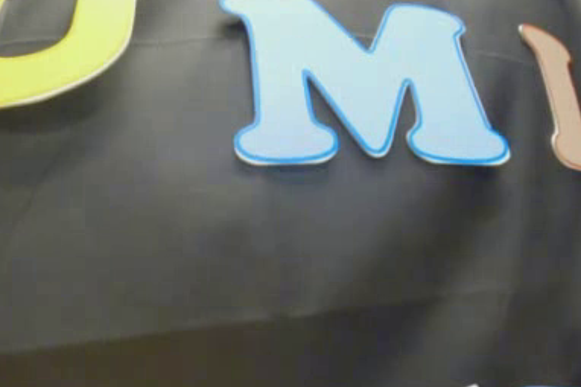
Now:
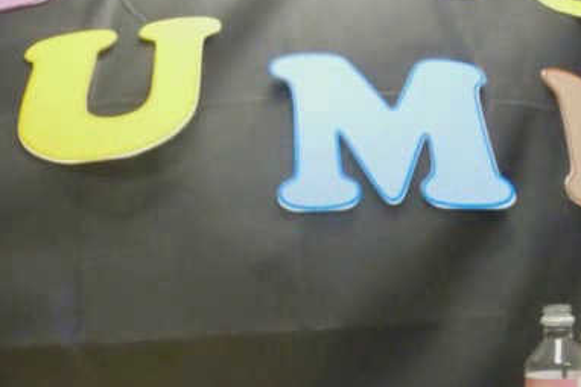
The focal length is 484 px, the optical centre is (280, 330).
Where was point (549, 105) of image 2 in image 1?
[528, 61]
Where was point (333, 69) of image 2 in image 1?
[296, 7]
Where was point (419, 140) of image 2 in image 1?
[400, 86]
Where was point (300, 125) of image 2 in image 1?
[259, 65]
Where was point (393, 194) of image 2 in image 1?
[375, 144]
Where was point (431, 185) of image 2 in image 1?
[417, 135]
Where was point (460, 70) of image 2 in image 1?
[436, 17]
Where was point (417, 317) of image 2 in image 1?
[412, 295]
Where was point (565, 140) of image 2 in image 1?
[546, 98]
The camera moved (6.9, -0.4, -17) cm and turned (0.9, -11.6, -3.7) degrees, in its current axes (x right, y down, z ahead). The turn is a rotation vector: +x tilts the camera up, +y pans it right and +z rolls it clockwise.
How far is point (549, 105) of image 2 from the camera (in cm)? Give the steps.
Match in image 1: (528, 61)
Lens distortion: too large to triangulate
Depth by eye ≈ 68.9 cm
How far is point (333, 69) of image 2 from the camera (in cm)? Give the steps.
Match in image 1: (296, 7)
Lens distortion: too large to triangulate
Depth by eye ≈ 68.8 cm
